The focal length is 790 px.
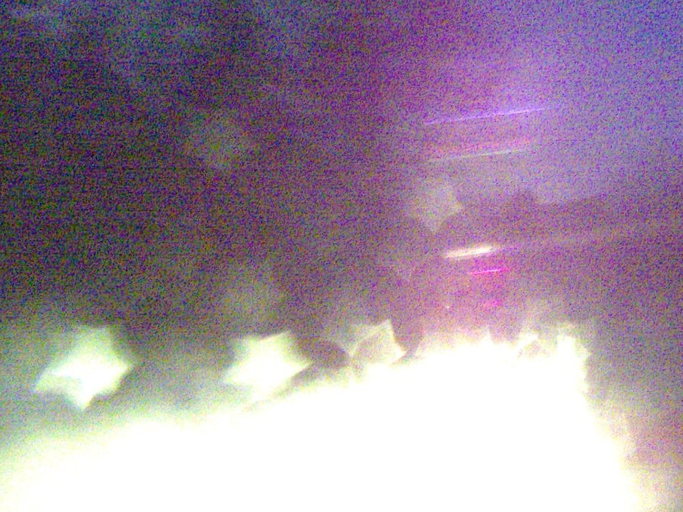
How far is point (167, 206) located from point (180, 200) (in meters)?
1.20

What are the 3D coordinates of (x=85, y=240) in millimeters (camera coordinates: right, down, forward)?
(-4756, -231, 16419)

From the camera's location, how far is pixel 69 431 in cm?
1178

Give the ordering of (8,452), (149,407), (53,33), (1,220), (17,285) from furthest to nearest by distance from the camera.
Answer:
(17,285) > (1,220) > (149,407) > (8,452) > (53,33)

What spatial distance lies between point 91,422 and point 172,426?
1.30 metres

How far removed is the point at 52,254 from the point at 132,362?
8.33ft

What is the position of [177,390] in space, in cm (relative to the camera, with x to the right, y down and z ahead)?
(-284, 234, 1479)

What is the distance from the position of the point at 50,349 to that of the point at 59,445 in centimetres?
526

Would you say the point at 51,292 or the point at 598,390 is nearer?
the point at 598,390

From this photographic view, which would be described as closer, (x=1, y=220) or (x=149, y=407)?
(x=149, y=407)

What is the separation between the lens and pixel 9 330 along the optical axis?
46.8 feet

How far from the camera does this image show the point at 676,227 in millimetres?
54518

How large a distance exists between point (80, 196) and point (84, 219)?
796mm

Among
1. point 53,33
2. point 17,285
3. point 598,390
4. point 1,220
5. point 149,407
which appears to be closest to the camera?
point 53,33

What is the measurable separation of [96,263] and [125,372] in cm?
242

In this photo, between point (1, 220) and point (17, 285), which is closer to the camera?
point (1, 220)

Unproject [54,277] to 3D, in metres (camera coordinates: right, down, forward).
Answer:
(-4.90, 0.42, 15.11)

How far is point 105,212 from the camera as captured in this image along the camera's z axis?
16.6 meters

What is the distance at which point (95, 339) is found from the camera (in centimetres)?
1500

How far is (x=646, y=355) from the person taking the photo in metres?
4.96

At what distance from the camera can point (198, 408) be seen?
14278 millimetres

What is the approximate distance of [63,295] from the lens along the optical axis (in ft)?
52.5

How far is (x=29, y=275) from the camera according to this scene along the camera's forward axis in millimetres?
15251
